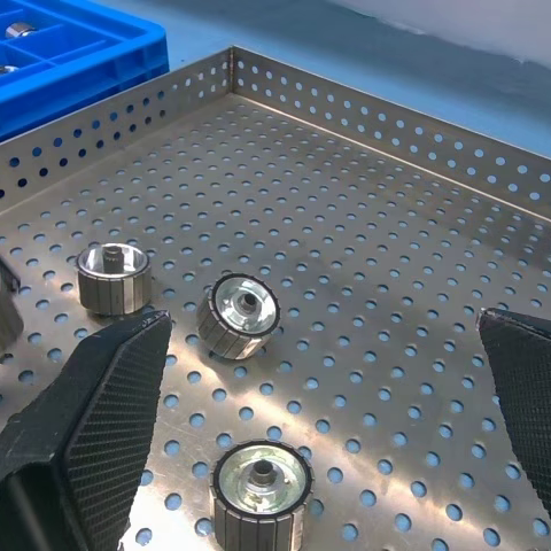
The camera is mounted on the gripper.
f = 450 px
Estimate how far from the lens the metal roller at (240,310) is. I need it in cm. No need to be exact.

Roughly 23cm

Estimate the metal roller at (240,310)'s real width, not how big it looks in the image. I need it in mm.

Roughly 37mm

